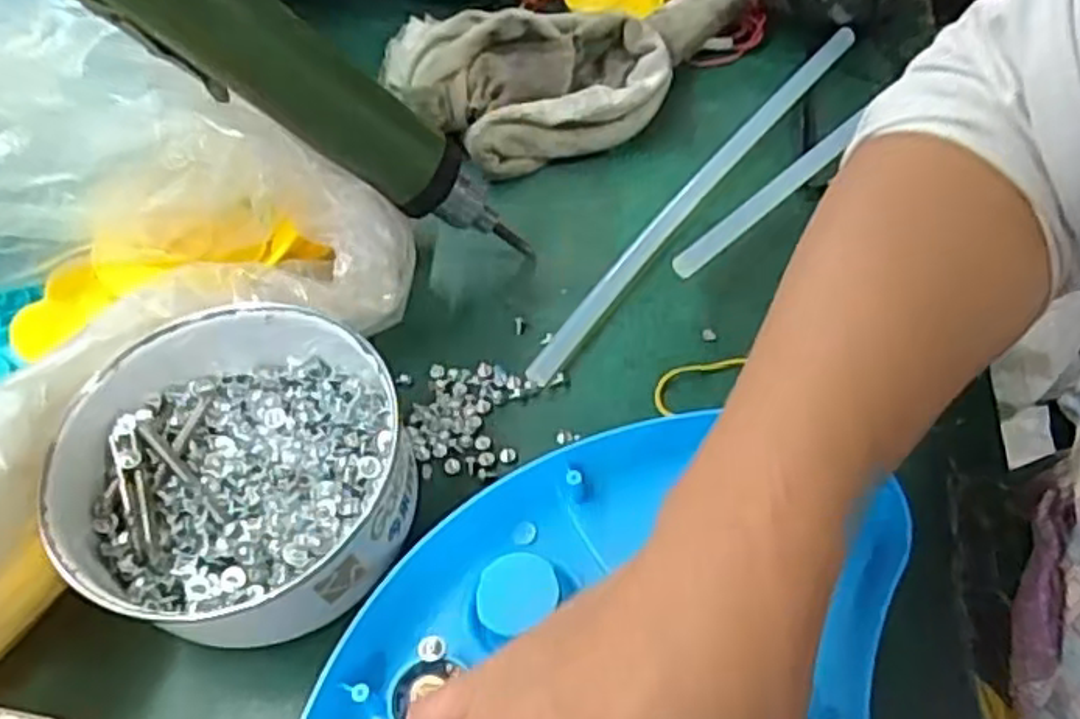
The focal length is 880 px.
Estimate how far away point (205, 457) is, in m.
0.34
